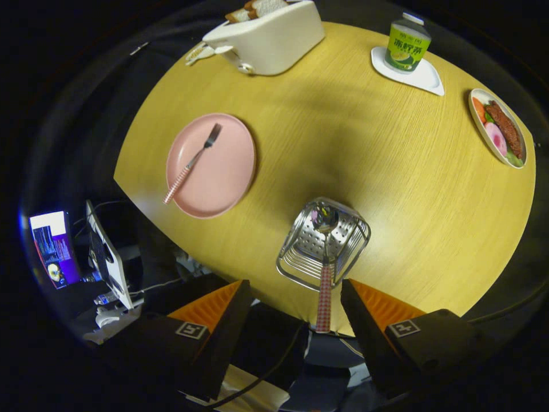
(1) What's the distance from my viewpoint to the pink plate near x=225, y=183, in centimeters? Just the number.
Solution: 31.0
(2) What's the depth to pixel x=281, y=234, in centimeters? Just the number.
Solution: 29.2
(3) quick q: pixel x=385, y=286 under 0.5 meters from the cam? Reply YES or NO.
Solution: YES.
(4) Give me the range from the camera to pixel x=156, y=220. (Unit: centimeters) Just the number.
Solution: 40.3
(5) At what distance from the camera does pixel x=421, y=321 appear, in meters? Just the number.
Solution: 0.052
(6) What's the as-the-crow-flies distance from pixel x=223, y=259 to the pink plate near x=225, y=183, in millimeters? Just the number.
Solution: 164
